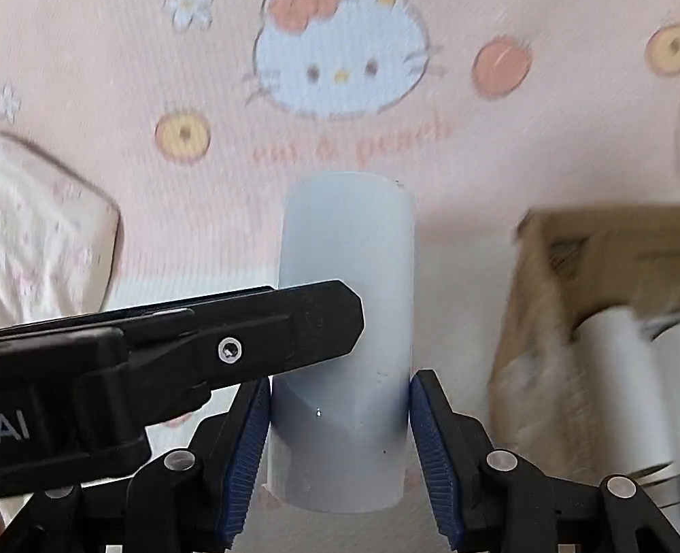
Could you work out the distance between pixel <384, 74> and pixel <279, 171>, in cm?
15.4 cm

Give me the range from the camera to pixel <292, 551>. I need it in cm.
Estimated at 27.0 cm.

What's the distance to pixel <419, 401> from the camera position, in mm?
Close to 112 mm.

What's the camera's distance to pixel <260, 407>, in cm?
It's roughly 10.7 cm from the lens.

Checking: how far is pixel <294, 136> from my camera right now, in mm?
That's 425 mm.

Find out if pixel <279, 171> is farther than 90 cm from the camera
No.

